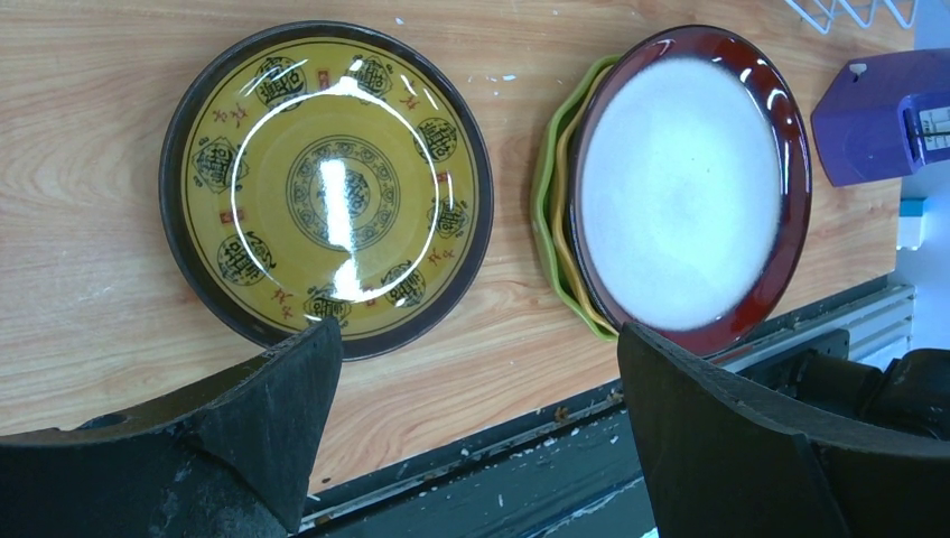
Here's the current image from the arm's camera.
Carrying the maroon-rimmed pale plate at (x=687, y=44) to the black yellow-patterned plate at (x=325, y=176) means a horizontal move to the left in the frame.
Toward the maroon-rimmed pale plate at (x=687, y=44), the black yellow-patterned plate at (x=325, y=176) must move in the image in this vertical direction: up.
